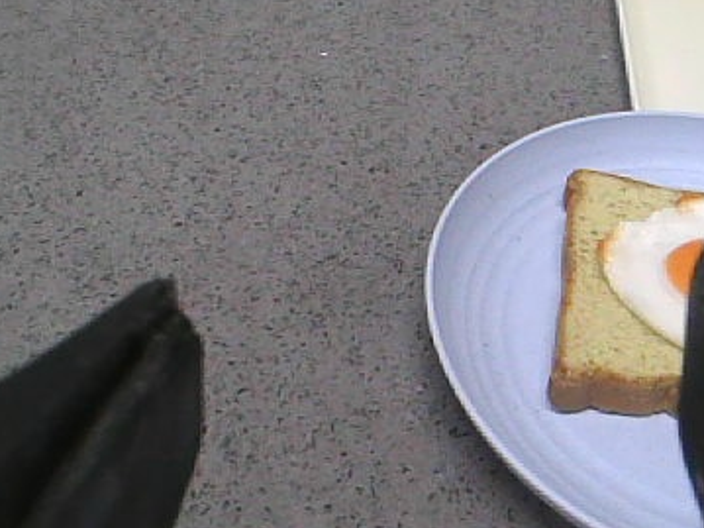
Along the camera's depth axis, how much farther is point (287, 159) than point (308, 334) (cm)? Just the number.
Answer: 7.3
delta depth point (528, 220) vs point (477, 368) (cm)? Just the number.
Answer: 5.5
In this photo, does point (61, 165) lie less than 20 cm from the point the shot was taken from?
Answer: no
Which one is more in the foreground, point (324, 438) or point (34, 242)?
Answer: point (324, 438)
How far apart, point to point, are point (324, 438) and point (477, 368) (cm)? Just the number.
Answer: 5.9
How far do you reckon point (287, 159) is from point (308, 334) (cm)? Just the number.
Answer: 10.6
